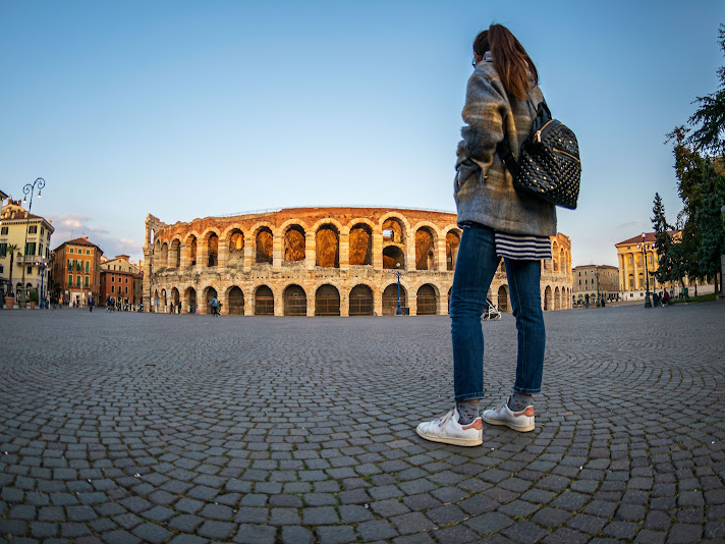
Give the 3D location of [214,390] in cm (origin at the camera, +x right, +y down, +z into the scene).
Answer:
(-124, 100, 346)

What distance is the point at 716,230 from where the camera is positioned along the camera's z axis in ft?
87.8

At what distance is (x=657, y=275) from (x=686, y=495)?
45957 mm

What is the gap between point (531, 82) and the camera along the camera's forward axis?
2494 mm

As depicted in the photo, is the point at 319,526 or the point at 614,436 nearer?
the point at 319,526

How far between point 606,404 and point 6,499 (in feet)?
10.6

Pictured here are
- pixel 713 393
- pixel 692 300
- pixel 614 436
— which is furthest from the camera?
pixel 692 300

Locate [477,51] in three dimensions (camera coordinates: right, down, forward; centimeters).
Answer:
(71, -137, 251)

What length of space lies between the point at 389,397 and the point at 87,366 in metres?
3.58

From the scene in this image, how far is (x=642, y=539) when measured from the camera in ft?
4.08

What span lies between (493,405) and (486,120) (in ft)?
6.13

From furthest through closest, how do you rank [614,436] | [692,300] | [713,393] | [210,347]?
[692,300] > [210,347] > [713,393] > [614,436]

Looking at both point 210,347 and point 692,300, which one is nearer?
point 210,347

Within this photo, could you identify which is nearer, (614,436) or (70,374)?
(614,436)

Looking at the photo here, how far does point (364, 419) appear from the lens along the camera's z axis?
2594 mm

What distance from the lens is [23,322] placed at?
12.9m

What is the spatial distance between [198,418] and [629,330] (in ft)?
30.7

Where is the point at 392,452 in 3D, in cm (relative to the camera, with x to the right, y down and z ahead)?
(15, 90, 203)

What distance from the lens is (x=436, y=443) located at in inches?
85.2

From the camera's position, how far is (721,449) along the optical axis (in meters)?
1.87

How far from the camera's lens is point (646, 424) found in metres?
2.31

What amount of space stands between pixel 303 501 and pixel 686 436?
6.48 feet

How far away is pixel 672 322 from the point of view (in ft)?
35.3
